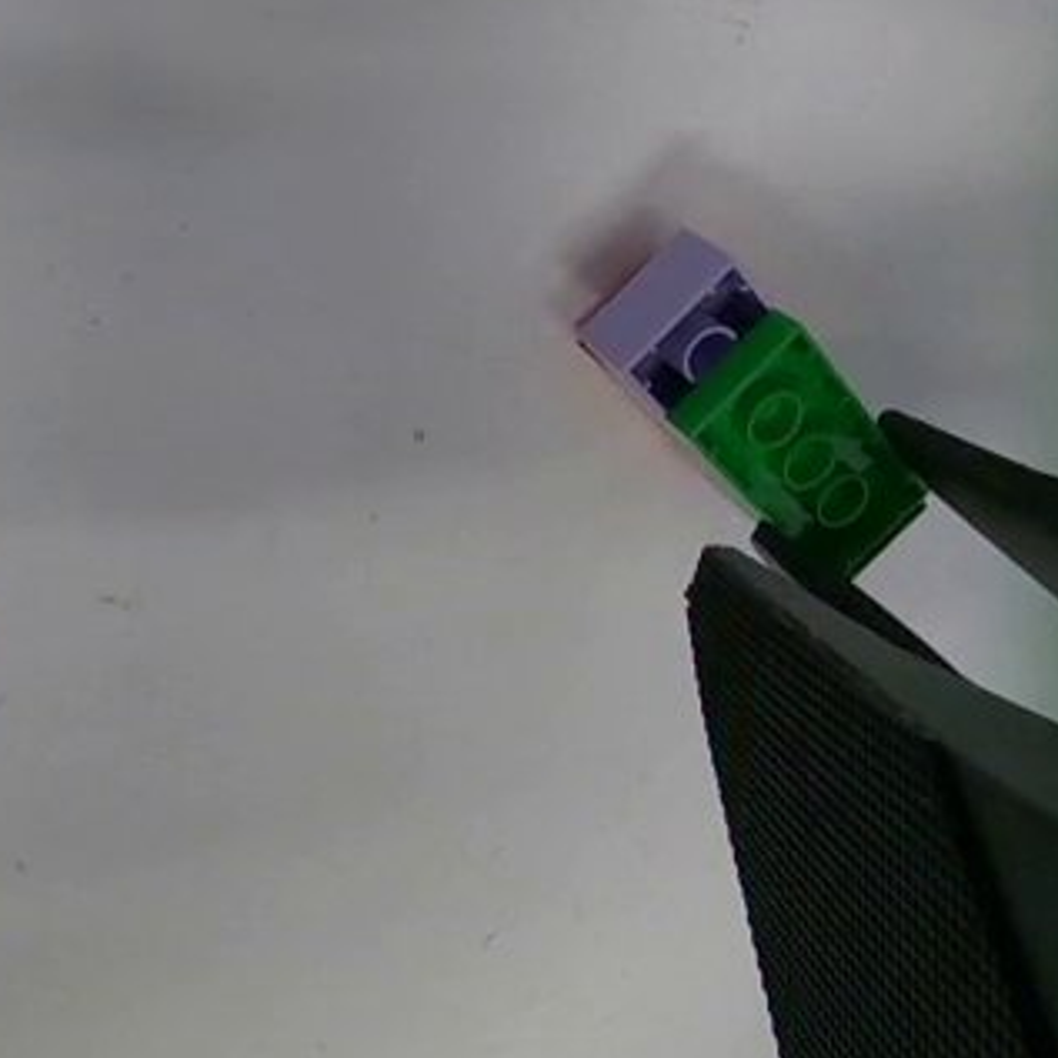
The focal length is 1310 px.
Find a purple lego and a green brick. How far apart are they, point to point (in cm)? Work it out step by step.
Purple lego: at (672, 322), depth ≈ 26.1 cm
Green brick: at (775, 422), depth ≈ 26.3 cm
Gap across the image ≈ 2.9 cm
Depth gap = 26.3 - 26.1 = 0.2 cm
Distance = √(gap across the image² + depth gap²) = √(2.9² + 0.2²) = 2.9 cm
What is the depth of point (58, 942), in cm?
33.0
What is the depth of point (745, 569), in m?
0.135
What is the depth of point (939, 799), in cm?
8.4
